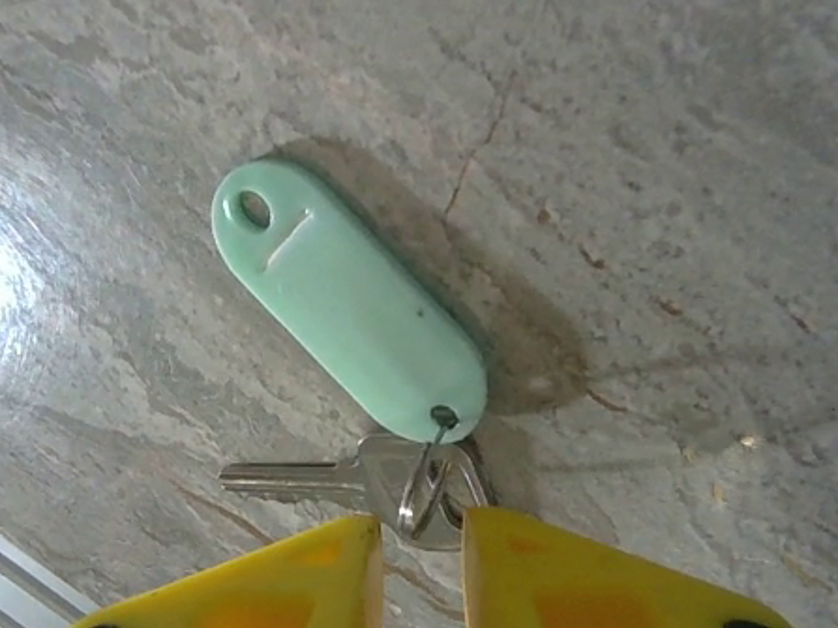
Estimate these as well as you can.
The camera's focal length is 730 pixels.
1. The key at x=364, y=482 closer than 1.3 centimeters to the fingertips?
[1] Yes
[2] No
[2]
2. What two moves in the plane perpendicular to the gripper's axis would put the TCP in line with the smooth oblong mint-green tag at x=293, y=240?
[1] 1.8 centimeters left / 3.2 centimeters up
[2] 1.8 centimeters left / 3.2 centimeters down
[1]
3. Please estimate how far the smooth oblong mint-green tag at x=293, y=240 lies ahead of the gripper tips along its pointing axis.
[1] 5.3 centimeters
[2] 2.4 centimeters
[2]
